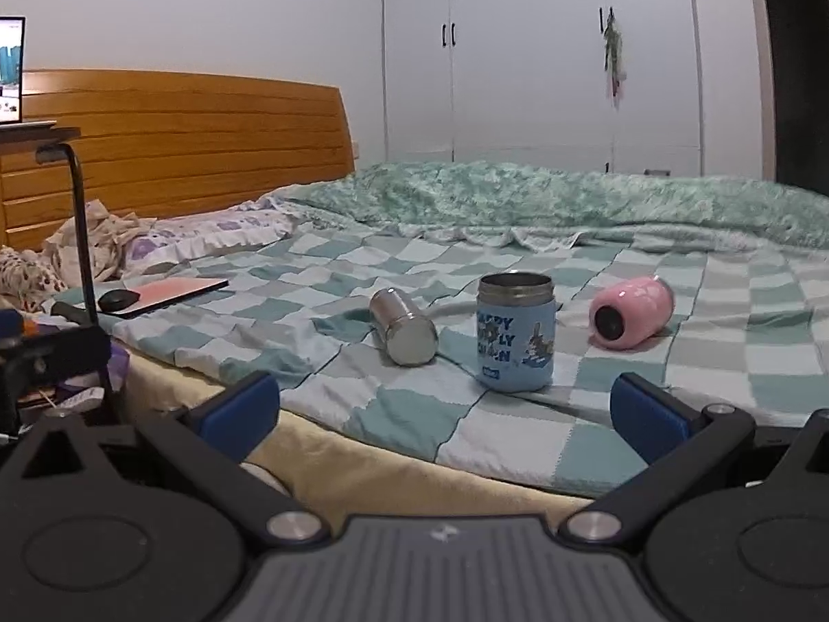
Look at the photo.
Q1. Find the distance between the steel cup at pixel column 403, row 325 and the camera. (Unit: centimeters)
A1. About 58.2 centimeters from the camera.

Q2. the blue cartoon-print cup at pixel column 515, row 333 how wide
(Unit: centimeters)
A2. Roughly 7.9 centimeters.

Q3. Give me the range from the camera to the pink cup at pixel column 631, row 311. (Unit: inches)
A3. About 23.2 inches.

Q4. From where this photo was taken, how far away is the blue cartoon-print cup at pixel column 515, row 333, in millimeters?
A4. 488 millimeters from the camera.

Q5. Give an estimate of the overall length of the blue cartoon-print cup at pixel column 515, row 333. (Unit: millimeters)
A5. My estimate is 131 millimeters.

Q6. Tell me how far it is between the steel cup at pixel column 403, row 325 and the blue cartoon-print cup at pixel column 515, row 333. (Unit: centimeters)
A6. approx 15.0 centimeters

